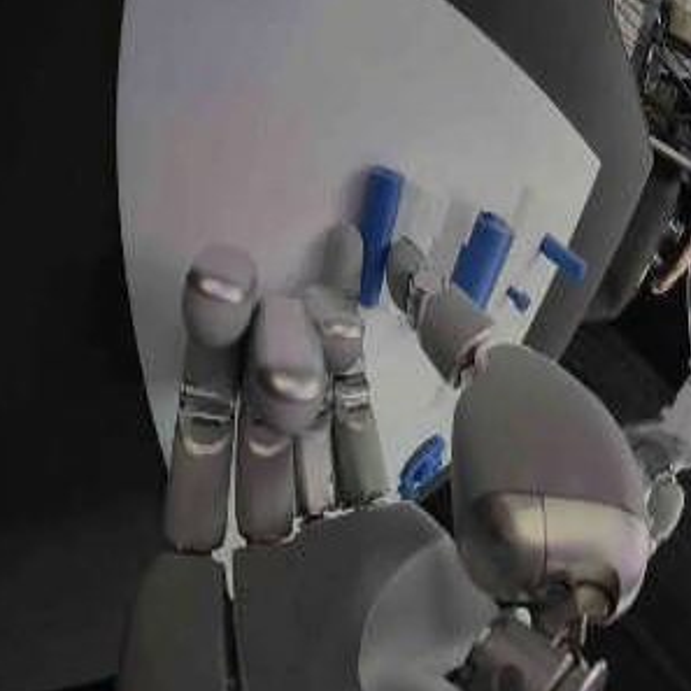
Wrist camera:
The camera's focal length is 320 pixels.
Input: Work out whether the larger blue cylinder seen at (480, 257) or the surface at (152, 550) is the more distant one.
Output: The surface at (152, 550) is farther.
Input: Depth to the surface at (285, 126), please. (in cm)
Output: Maybe 9.0cm.
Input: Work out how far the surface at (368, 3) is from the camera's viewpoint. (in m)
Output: About 0.078m from the camera.
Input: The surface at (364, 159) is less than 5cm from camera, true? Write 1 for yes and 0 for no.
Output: 0
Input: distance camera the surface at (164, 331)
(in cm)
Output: Its depth is about 10.6cm.
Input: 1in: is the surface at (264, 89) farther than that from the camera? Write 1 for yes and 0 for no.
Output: 1
